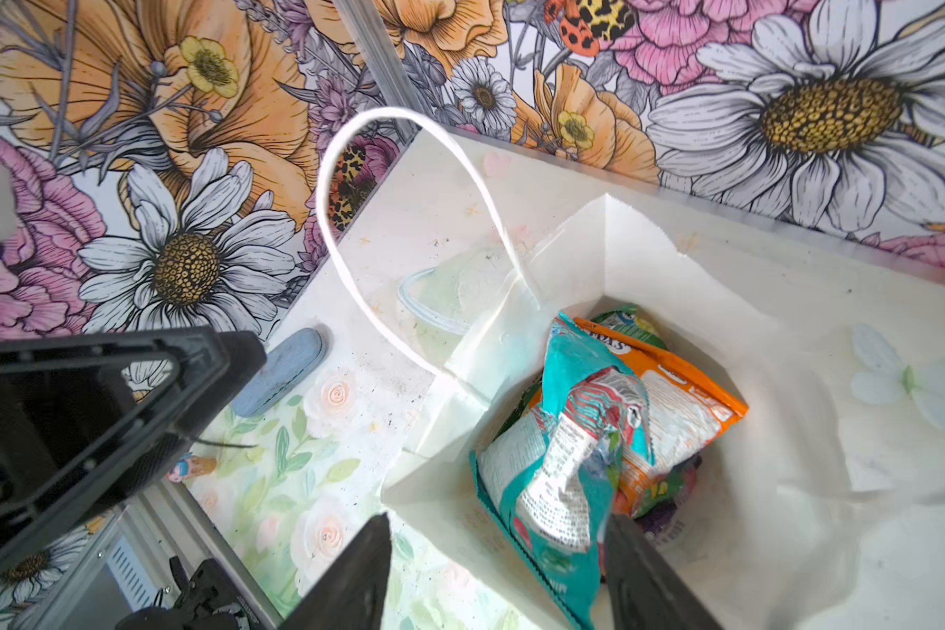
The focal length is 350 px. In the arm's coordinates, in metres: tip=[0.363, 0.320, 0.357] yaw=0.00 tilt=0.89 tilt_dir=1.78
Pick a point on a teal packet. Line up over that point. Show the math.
Teal packet: at (570, 435)
Spot straight below the gripper: (546, 511)
Offset right in the image: about 0.015 m
Offset up in the image: about 0.033 m
Image right, in the arm's axes = (cos(yaw), sin(yaw)) = (cos(0.00), sin(0.00)) = (1.000, 0.000)
Image up, in the arm's axes = (-sin(yaw), cos(yaw)) = (0.000, 1.000)
Move = offset right * image right + offset up * image up = 0.015 * (1.000, 0.000) + 0.033 * (0.000, 1.000) = (0.015, 0.033) m
Target = tip + move = (0.363, 0.320) + (0.015, 0.033) = (0.378, 0.353) m
Distance to move = sqrt(0.015^2 + 0.033^2) = 0.036 m
Lined up before the move (within 0.02 m)? 0.036 >= 0.02, so no
